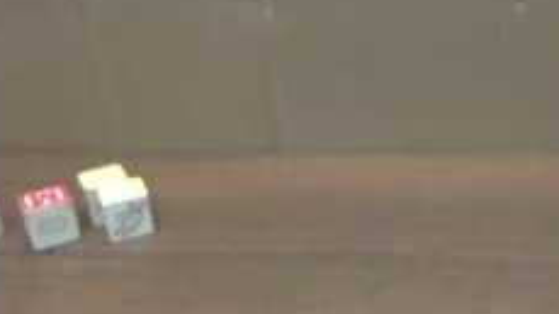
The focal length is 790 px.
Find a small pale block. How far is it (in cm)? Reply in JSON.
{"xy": [49, 220], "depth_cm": 51.8}
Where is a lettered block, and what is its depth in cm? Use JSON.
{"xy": [127, 198], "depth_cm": 51.7}
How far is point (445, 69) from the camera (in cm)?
60.6
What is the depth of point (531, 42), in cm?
58.9
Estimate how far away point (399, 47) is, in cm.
60.3
